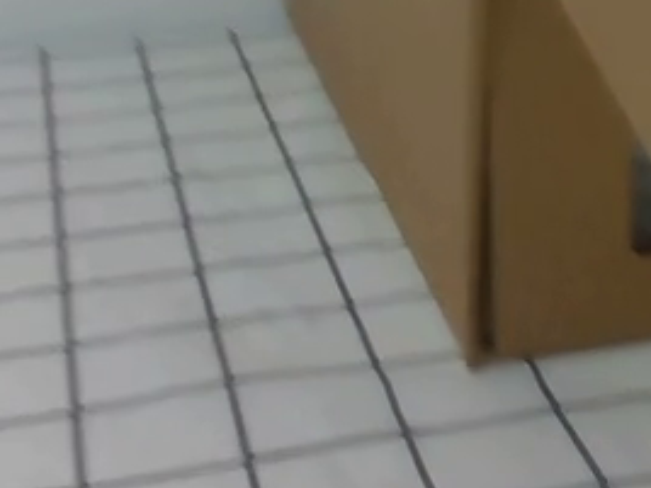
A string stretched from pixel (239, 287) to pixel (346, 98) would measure 13.4 cm.
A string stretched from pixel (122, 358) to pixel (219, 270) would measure 6.1 cm.
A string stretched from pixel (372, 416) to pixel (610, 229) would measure 9.5 cm.
